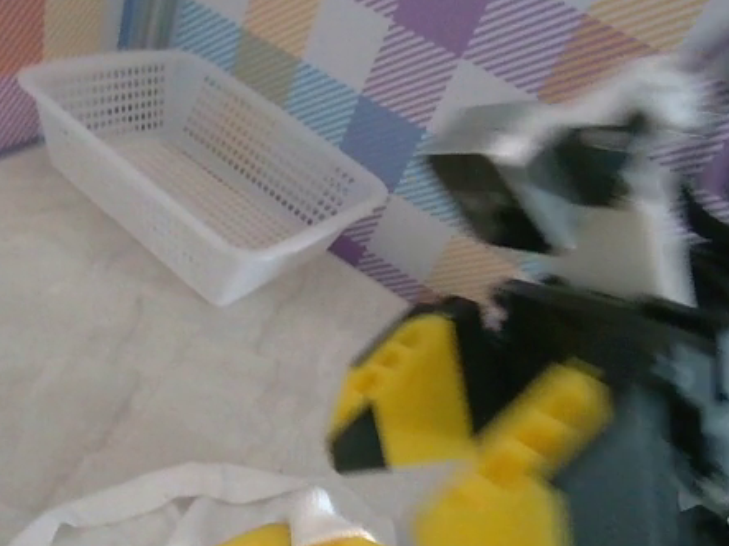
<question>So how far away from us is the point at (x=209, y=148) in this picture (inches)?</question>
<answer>32.8 in</answer>
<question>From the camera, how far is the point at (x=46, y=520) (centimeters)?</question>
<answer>40.6 cm</answer>
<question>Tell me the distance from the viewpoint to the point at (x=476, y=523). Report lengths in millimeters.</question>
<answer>162 mm</answer>
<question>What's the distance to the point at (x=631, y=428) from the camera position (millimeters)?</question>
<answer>163 mm</answer>
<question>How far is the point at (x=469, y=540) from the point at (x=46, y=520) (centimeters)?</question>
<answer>35.6 cm</answer>
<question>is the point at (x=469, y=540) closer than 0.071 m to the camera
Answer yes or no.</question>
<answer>No</answer>
